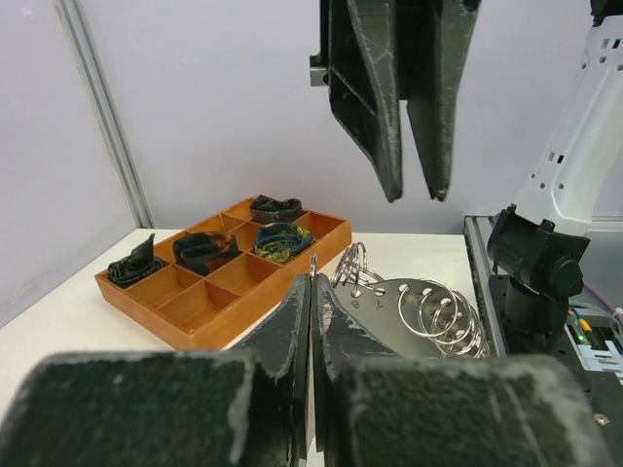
line length the surface at [311, 43] to the surface at [486, 336]: 542 mm.
3D dist the surface at [216, 305] to the surface at [543, 325]: 428 mm.
camera-to-surface at [402, 318] distance: 502 mm.
the surface at [376, 107] / the surface at [402, 318] distance: 389 mm.
the surface at [216, 305] distance to camera: 563 mm.
